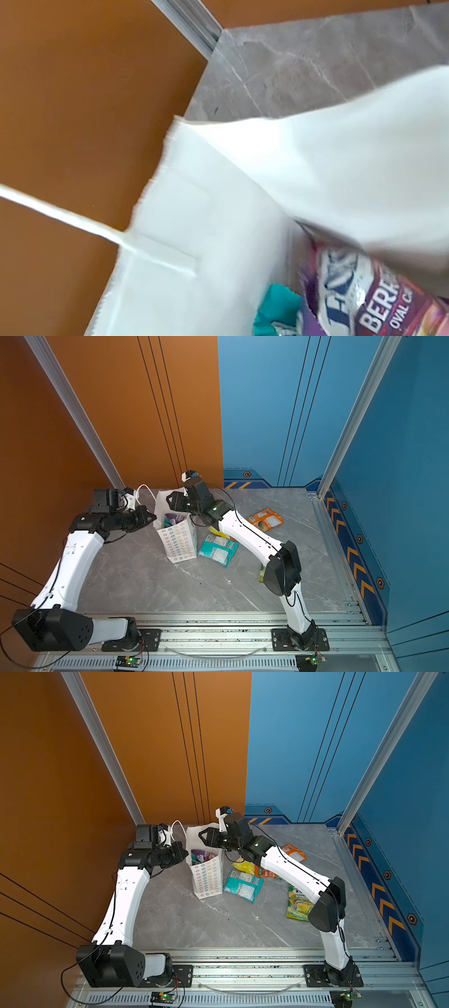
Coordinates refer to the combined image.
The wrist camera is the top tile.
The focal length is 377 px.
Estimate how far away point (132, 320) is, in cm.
18.0
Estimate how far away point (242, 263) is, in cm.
22.0
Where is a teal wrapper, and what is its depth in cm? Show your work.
Location: (276, 307)
Endpoints: (253, 330), (296, 334)
Size in pixels = √((296 − 253)² + (334 − 330)²) = 43 px
True size ≈ 2.7 cm
Distance = focal length × true size ÷ size in pixels = 377 × 2.7 ÷ 43 = 23.7 cm
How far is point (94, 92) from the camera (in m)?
0.57
